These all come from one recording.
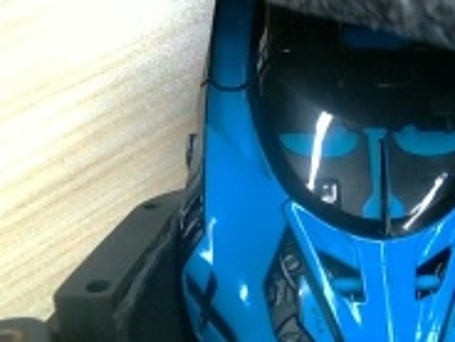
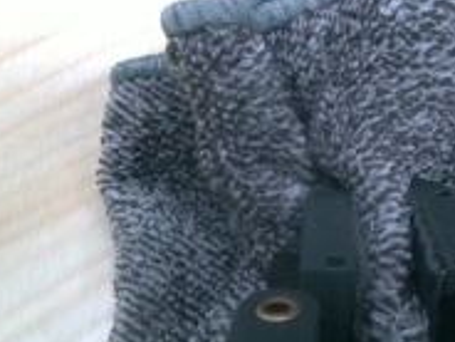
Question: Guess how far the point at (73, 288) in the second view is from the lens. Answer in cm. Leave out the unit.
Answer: 12

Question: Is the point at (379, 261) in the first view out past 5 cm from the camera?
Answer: yes

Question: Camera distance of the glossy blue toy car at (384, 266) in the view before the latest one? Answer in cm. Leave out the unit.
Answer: 7

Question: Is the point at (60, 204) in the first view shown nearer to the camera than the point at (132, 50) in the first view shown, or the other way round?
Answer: point at (60, 204) in the first view shown

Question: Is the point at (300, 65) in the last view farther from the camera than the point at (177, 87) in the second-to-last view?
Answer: no

